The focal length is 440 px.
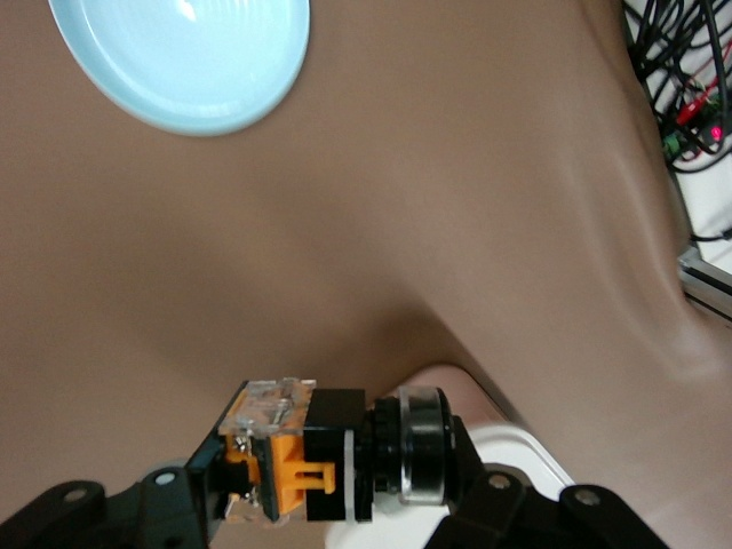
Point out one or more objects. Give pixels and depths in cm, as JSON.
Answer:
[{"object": "switch", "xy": [327, 468], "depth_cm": 11.8}]

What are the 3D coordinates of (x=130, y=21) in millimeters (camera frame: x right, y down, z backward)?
(-182, -197, -335)

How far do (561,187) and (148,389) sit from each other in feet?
1.63

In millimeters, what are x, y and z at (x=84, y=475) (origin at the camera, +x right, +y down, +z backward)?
(-335, 230, -516)

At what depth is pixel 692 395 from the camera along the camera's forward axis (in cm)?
65.5

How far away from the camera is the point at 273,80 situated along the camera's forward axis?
0.36m

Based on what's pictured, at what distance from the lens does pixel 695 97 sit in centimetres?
45.3

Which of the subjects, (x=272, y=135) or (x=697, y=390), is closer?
(x=272, y=135)

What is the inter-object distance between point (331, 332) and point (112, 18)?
338 millimetres

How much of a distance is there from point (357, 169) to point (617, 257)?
1.085 feet

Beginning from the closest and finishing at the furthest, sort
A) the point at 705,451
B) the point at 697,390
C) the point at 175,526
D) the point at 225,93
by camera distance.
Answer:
the point at 175,526 < the point at 225,93 < the point at 697,390 < the point at 705,451

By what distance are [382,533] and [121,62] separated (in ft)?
1.54

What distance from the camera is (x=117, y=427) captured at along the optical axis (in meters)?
0.50

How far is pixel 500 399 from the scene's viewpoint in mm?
584

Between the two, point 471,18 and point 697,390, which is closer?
point 471,18

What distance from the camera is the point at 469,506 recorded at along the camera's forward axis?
0.327 feet

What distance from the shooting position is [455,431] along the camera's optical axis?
14.1 cm

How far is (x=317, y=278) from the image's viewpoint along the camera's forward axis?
463mm
